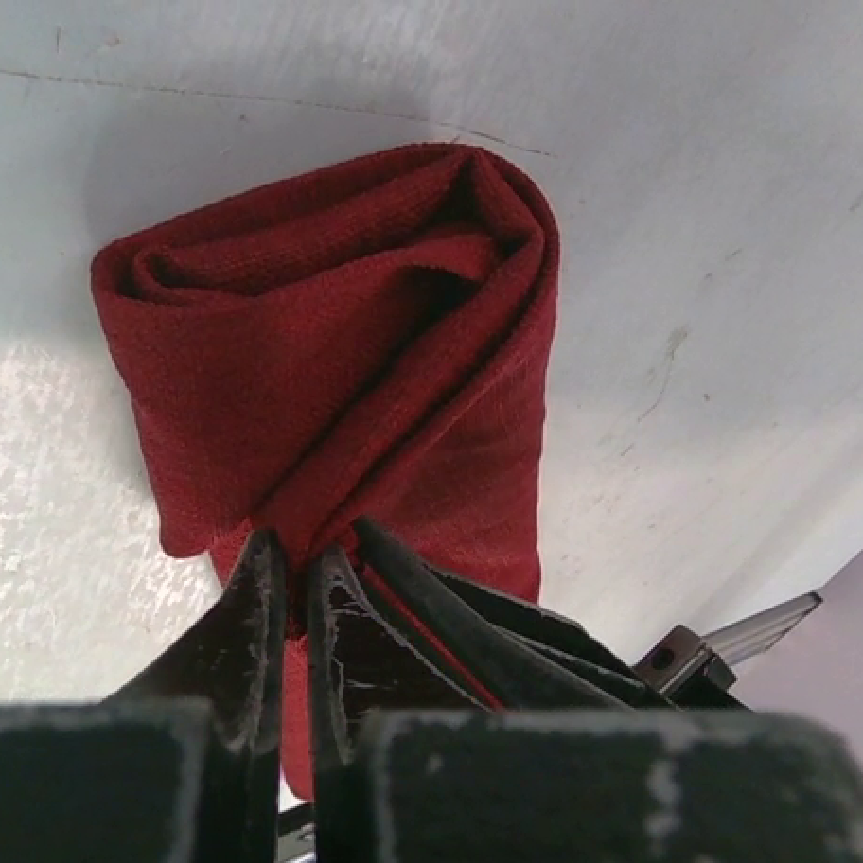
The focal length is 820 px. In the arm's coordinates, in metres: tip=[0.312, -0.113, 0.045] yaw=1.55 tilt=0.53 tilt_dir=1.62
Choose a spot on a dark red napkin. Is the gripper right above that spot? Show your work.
Dark red napkin: pixel (328, 311)
Spot straight below the gripper: (274, 512)
Error right in the picture ≈ 0.015 m
Error up in the picture ≈ 0.038 m
Picture right, in the arm's axes = (cos(yaw), sin(yaw)) = (cos(1.55), sin(1.55)) = (0.021, 1.000)
Picture up, in the arm's axes = (-sin(yaw), cos(yaw)) = (-1.000, 0.021)
Move = error right × picture right + error up × picture up = 0.015 × (0.021, 1.000) + 0.038 × (-1.000, 0.021) = (-0.038, 0.016) m
New position = tip + move = (0.312, -0.113) + (-0.038, 0.016) = (0.274, -0.097) m
Length of the move = √((-0.038)² + 0.016²) = 0.041 m
Lined up (within 0.02 m)? 0.041 ≥ 0.02, so no
